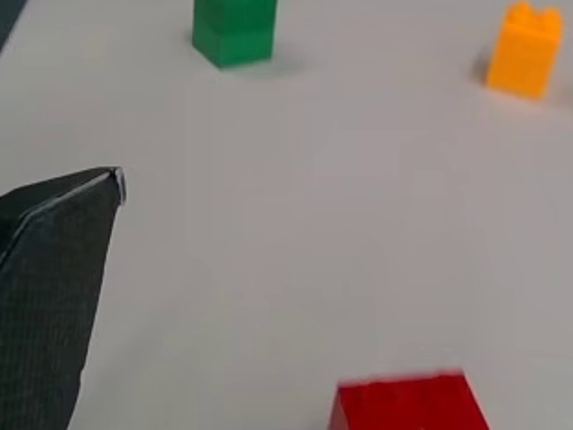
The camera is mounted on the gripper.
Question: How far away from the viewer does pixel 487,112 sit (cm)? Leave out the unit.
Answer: 34.8

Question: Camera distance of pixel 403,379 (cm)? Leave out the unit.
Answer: 16.6

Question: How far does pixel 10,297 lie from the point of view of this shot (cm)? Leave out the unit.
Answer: 7.0

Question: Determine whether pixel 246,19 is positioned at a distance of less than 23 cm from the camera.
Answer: No.

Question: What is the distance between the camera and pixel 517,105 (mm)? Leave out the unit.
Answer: 357

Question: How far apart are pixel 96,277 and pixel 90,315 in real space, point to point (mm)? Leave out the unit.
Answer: 5

